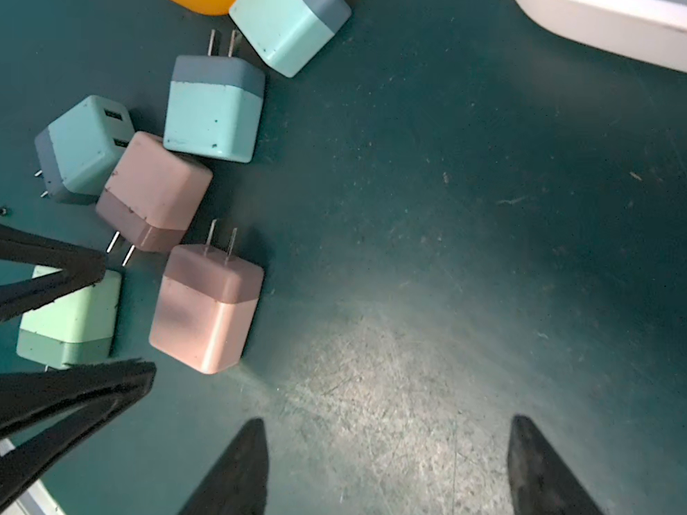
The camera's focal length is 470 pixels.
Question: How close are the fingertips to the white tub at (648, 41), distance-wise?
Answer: 15.1 cm.

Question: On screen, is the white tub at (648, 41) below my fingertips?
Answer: No.

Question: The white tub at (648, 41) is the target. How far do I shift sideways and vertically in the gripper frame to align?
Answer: Right by 8.9 cm / up by 5.9 cm.

